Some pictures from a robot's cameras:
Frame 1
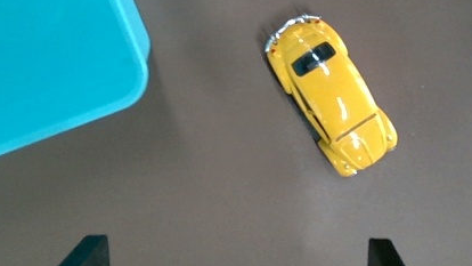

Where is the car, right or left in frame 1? right
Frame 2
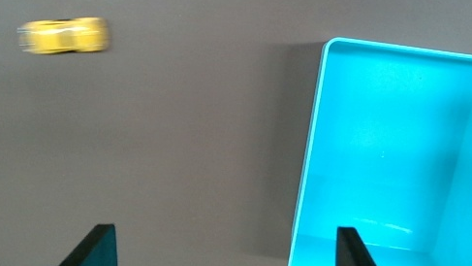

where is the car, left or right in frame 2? left
